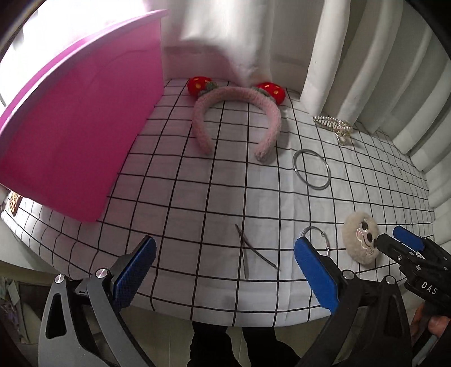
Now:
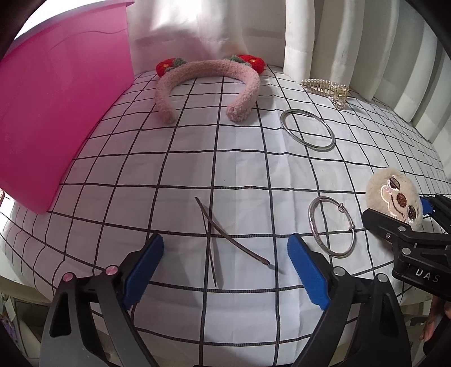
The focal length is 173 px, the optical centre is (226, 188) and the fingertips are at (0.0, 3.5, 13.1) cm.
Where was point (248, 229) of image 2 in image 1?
[264, 245]
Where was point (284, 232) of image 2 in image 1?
[285, 247]
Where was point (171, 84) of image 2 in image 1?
[204, 109]
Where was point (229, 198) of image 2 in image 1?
[254, 223]
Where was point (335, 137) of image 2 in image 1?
[331, 176]
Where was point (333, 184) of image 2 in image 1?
[320, 217]
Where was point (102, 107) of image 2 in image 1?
[139, 122]
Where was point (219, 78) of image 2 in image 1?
[245, 105]
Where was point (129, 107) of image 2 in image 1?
[165, 126]
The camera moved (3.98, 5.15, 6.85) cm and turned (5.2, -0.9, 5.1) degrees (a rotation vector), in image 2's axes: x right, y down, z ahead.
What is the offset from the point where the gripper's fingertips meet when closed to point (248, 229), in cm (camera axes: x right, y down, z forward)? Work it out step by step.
Same point in image 1: (264, 245)
Lens distortion: too large to triangulate
Depth by eye ≈ 12.1 cm
Right of the camera = (x − centre x) × depth / focal length = (248 − 226) × 12.1 / 173 = 1.5 cm
Down from the camera = (y − centre y) × depth / focal length = (229 − 188) × 12.1 / 173 = 2.9 cm
Offset = (right, down, depth) − fingertips = (1.5, 2.9, 12.1) − (0.0, 3.5, 13.1) = (1.5, -0.6, -1.0) cm
If I closed now, would that point be between the fingertips? yes
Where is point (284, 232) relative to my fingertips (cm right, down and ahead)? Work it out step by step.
Same point in image 1: (285, 247)
Lens distortion: too large to triangulate
Depth by eye ≈ 12.0 cm
Right of the camera ≈ 4.3 cm
Down from the camera ≈ 3.2 cm
Offset = (right, down, depth) − fingertips = (4.3, 3.2, 12.0) − (0.0, 3.5, 13.1) = (4.3, -0.3, -1.1) cm
If I closed now, would that point be between the fingertips? maybe
